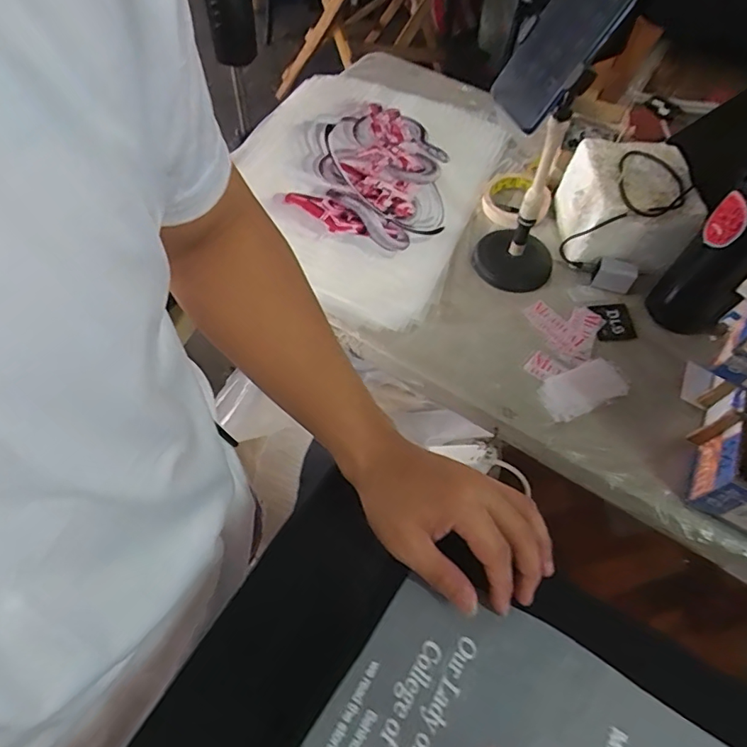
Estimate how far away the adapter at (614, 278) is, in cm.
68.3
